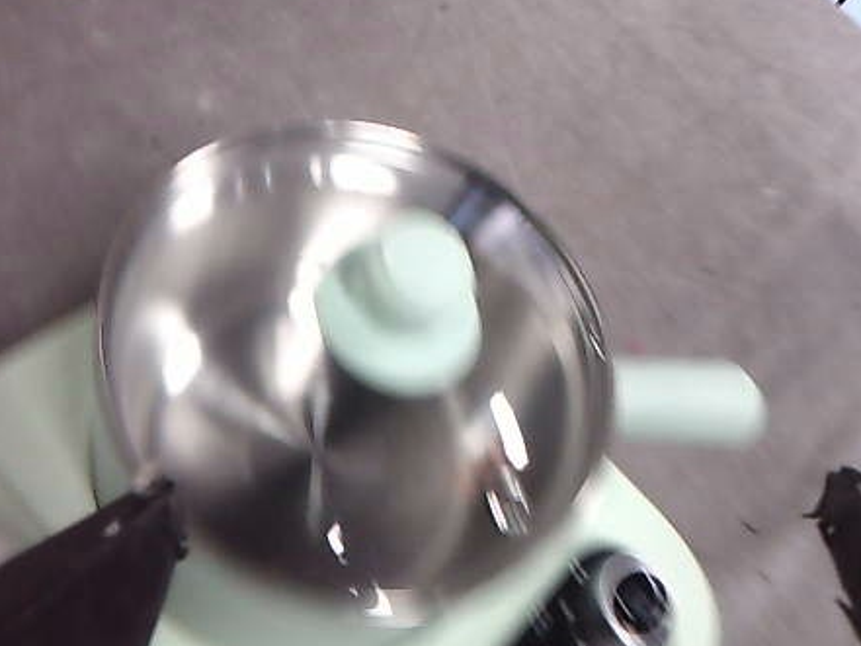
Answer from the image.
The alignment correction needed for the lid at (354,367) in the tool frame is 4.3 cm to the left and 3.6 cm down.
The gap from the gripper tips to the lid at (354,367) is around 13.0 cm.
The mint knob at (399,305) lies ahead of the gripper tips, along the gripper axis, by 11.6 cm.
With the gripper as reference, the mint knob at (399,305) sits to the left.
